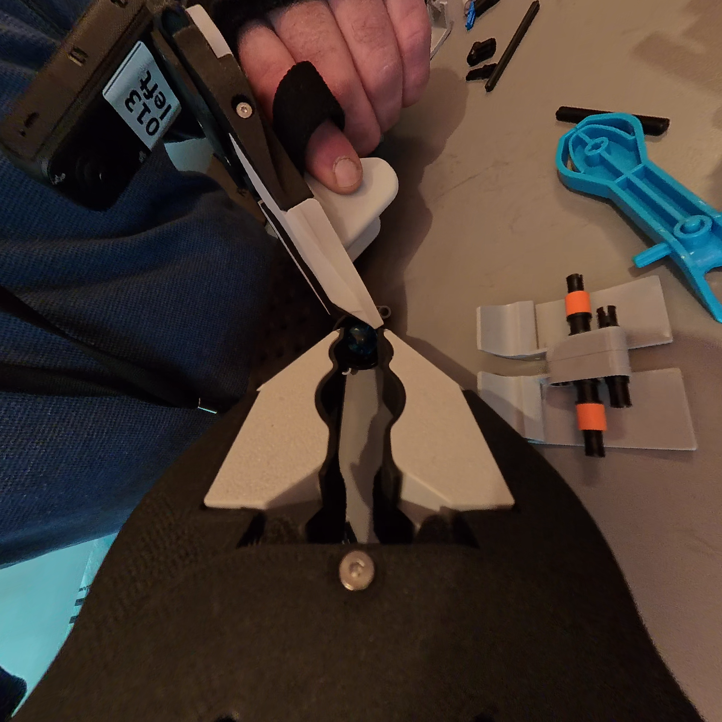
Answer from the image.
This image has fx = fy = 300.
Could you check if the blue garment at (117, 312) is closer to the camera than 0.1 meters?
no
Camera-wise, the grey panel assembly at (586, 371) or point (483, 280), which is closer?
the grey panel assembly at (586, 371)
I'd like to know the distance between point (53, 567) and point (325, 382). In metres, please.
3.097 meters
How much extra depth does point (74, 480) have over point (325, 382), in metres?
0.096 meters
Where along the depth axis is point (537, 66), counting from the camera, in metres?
0.159 meters
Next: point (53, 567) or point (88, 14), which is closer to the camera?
point (88, 14)
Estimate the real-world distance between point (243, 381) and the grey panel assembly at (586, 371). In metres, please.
0.238 meters
